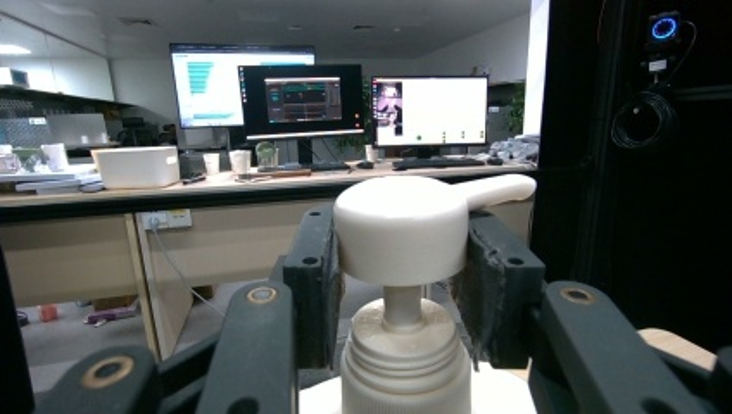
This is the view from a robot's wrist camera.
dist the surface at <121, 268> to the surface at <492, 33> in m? 5.28
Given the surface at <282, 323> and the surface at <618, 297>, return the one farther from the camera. surface at <618, 297>
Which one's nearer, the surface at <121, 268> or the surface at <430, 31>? surface at <121, 268>
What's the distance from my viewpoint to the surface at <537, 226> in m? 1.38
